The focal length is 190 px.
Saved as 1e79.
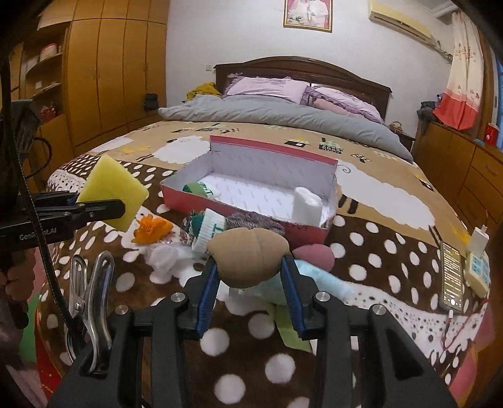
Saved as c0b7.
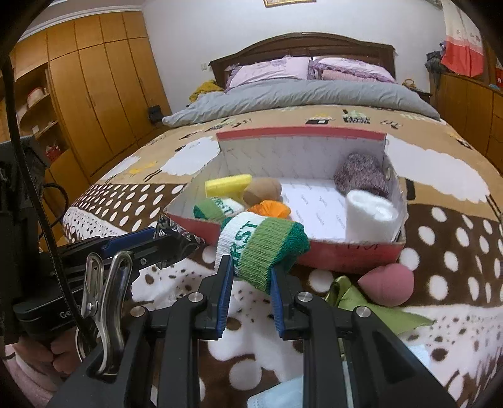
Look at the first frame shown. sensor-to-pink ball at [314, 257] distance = 0.218 m
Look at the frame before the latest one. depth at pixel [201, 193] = 0.314 m
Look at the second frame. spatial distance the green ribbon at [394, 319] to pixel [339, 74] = 1.573 m
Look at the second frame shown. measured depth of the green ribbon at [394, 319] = 0.103 m
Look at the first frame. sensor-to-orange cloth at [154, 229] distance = 0.247 m
